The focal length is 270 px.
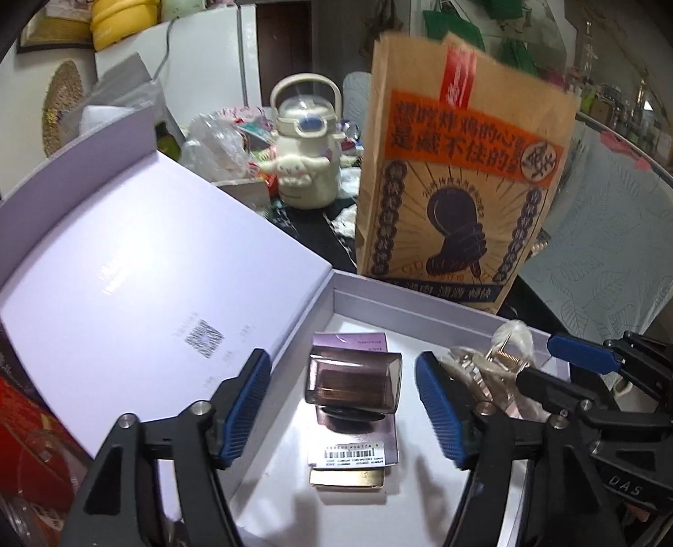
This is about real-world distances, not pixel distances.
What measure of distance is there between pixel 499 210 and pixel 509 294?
157mm

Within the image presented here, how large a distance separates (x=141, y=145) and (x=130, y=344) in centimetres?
19.0

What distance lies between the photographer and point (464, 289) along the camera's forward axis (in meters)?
0.229

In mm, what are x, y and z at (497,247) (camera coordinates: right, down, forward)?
(133, -23, 196)

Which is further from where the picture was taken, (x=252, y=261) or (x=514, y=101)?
(x=252, y=261)

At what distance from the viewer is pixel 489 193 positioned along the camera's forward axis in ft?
0.552

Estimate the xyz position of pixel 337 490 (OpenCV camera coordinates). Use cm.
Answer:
(0.0, 15.2, 14.6)

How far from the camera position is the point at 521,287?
0.959ft

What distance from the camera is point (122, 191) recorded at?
17.4cm

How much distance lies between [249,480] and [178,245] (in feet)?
0.595

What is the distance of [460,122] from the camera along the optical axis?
0.452 feet

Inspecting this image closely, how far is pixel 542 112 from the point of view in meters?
0.116

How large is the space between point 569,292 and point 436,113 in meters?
0.708

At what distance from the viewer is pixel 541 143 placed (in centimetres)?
13.1

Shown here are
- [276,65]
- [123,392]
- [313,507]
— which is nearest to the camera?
[123,392]

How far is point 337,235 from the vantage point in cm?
35.5

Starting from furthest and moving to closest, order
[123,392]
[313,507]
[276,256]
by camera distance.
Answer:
[276,256] → [313,507] → [123,392]

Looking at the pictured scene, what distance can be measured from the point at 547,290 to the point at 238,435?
2.627 feet

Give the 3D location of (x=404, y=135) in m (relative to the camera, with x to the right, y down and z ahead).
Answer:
(0.041, -0.085, 0.148)

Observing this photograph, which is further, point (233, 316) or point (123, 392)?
point (233, 316)

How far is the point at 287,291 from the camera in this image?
0.196m

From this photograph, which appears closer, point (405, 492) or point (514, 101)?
point (514, 101)
